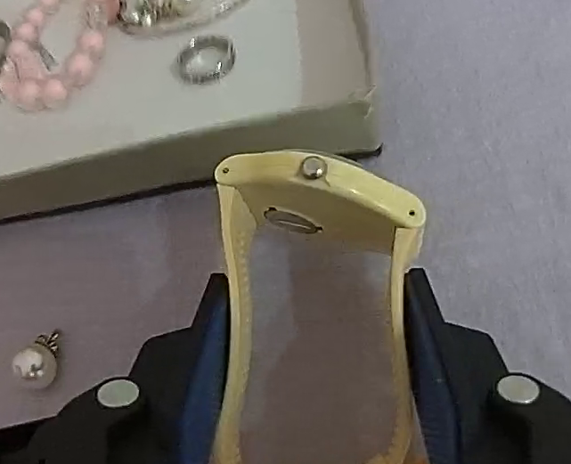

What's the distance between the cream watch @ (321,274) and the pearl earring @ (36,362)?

roughly 3.3 inches

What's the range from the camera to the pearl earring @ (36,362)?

The camera is 5.6 inches from the pearl earring @ (36,362).

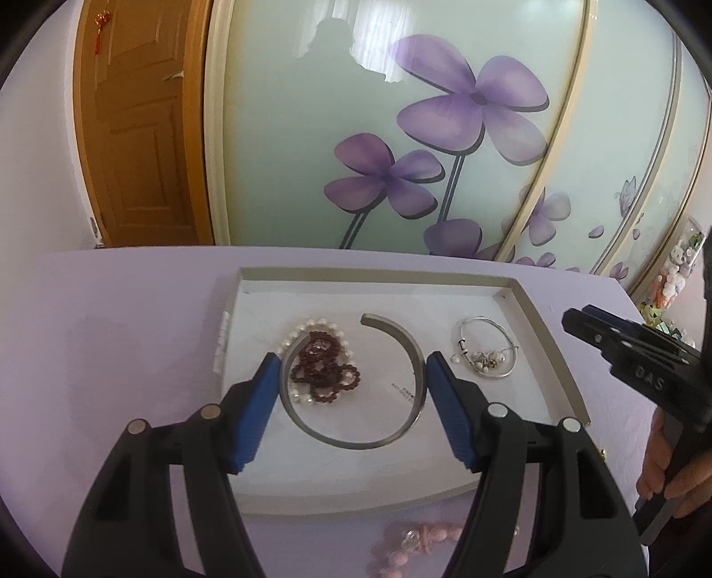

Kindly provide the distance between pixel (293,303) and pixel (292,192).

Somewhere around 17.0 inches.

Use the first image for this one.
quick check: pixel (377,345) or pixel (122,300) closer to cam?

Pretty sure it's pixel (377,345).

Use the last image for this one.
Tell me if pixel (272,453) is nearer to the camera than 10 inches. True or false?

true

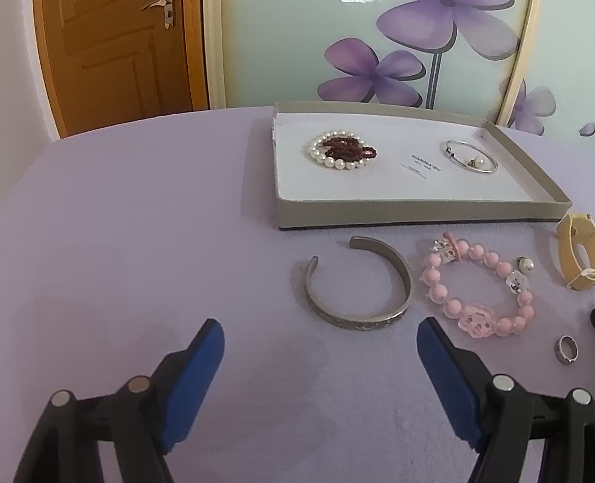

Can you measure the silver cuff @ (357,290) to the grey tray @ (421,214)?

That's roughly 3.2 inches.

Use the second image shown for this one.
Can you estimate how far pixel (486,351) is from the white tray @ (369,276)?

Somewhere around 5.2 inches.

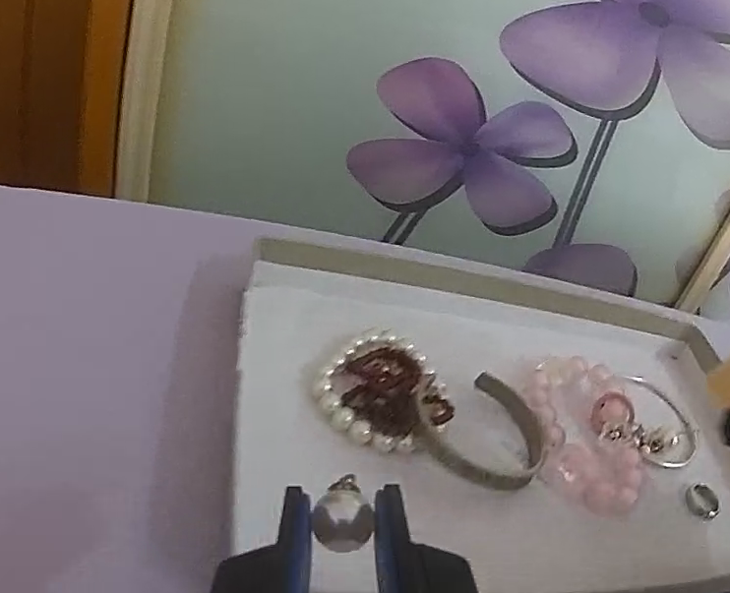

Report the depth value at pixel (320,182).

Approximately 28.4 inches.

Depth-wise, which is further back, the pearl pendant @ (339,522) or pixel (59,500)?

I'd go with pixel (59,500).

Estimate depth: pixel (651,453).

The camera is 11.5 inches from pixel (651,453).

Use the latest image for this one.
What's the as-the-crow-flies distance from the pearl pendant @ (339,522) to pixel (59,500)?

~5.1 inches

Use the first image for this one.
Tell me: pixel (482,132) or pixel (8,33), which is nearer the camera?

Looks like pixel (482,132).

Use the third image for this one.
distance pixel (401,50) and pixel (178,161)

Straight line: 24.5 inches.

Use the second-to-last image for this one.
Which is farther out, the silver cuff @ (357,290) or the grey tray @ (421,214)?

It's the grey tray.

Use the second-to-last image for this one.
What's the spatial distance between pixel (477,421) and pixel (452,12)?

About 32.8 inches, straight-line.

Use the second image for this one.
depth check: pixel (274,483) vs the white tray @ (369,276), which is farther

The white tray @ (369,276), I'd say.

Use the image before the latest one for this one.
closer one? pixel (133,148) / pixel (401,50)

That's pixel (133,148).

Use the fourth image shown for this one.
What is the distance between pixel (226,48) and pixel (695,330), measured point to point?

That's roughly 20.9 inches.

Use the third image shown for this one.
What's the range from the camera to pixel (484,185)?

It's roughly 10.5 inches from the lens.

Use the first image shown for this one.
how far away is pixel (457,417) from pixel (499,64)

Just about 5.2 inches.

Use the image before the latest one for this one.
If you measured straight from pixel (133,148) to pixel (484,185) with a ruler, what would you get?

approx 15.7 inches

